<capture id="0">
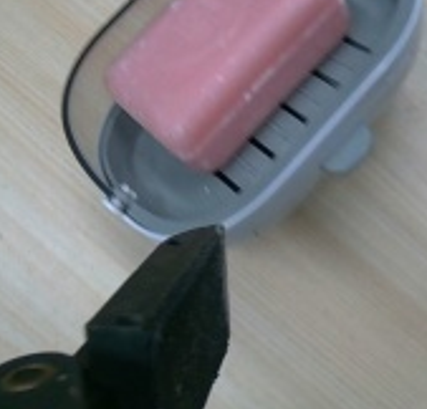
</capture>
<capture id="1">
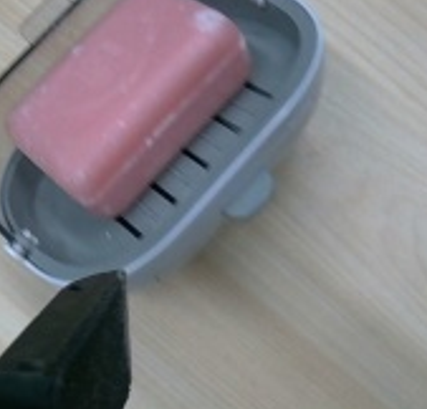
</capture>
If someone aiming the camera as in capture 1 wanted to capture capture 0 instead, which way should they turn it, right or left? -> left
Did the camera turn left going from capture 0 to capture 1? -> no
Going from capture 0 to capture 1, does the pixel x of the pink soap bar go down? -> yes
